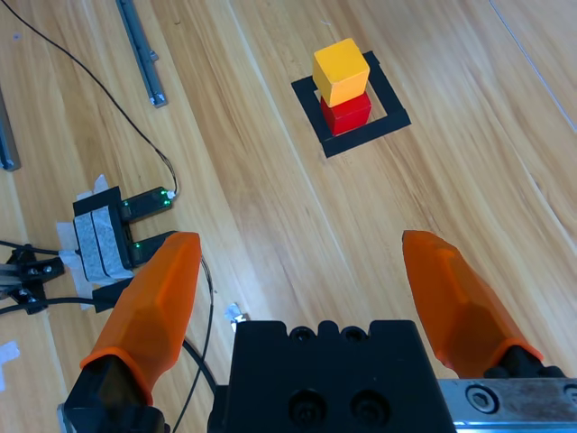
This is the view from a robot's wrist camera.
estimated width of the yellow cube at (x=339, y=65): 51 millimeters.
